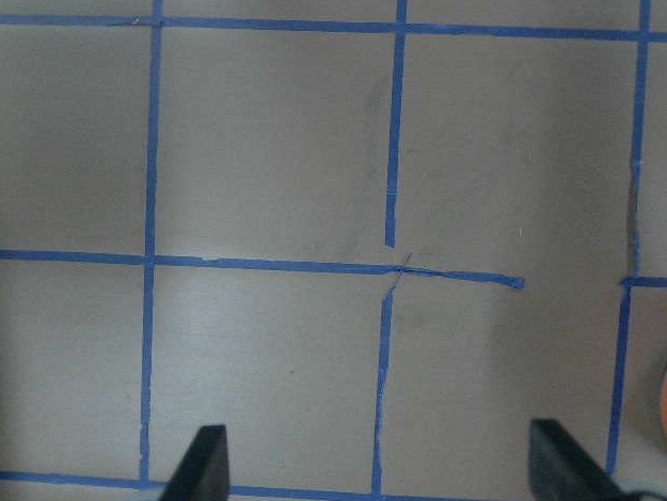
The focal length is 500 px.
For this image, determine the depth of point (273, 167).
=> 497 mm
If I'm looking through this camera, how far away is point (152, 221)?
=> 505 mm
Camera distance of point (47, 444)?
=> 522 mm
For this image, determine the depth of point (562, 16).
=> 478 mm
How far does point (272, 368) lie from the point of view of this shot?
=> 507 mm
